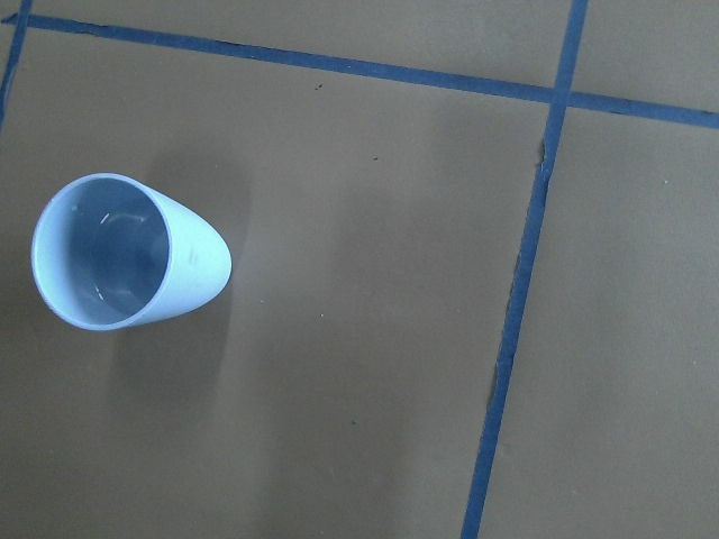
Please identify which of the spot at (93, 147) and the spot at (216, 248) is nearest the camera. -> Of the spot at (93, 147) and the spot at (216, 248), the lower depth value goes to the spot at (216, 248).
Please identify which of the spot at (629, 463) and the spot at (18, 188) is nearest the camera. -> Of the spot at (629, 463) and the spot at (18, 188), the lower depth value goes to the spot at (629, 463).
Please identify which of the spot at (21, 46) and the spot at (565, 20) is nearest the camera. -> Of the spot at (21, 46) and the spot at (565, 20), the lower depth value goes to the spot at (565, 20).
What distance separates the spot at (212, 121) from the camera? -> The distance from the camera to the spot at (212, 121) is 36.6 cm.
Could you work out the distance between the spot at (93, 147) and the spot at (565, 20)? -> The distance separating the spot at (93, 147) and the spot at (565, 20) is roughly 33.8 cm.
